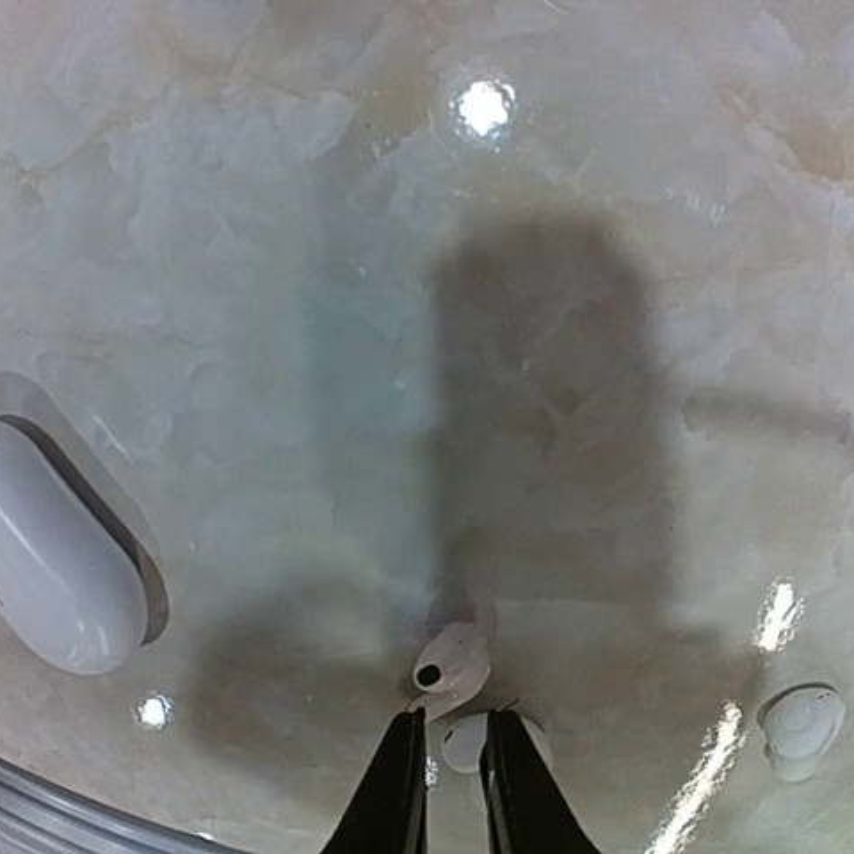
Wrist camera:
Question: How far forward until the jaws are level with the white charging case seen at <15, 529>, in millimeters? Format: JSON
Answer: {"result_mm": 22}

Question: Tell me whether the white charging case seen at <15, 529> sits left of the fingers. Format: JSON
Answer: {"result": true}

